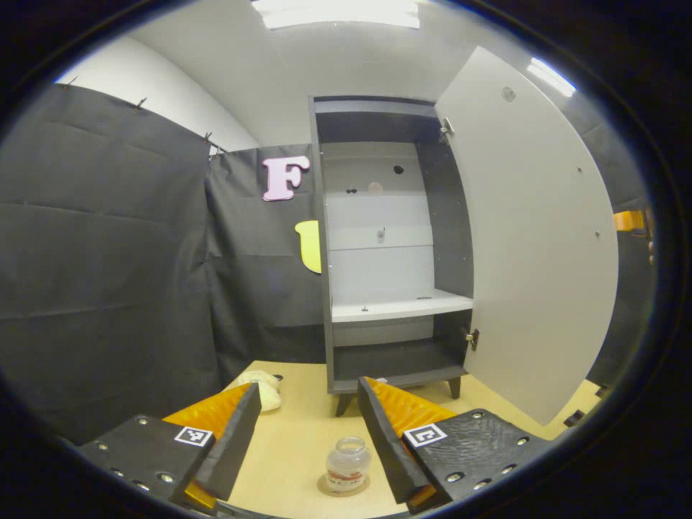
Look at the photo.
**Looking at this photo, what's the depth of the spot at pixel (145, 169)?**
About 70.4 centimeters.

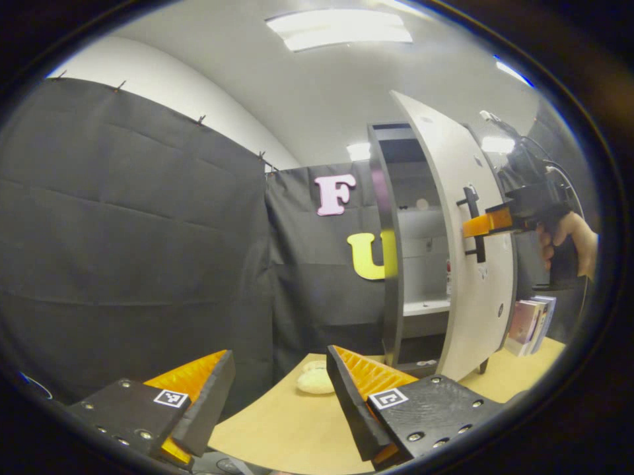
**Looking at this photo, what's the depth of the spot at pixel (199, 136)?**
About 98.0 centimeters.

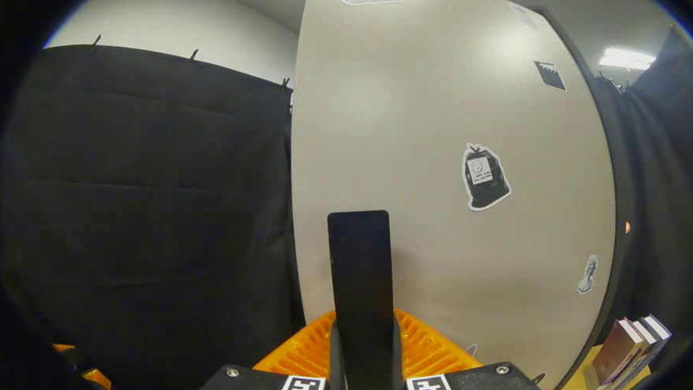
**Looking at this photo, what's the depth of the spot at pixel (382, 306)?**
About 11.5 centimeters.

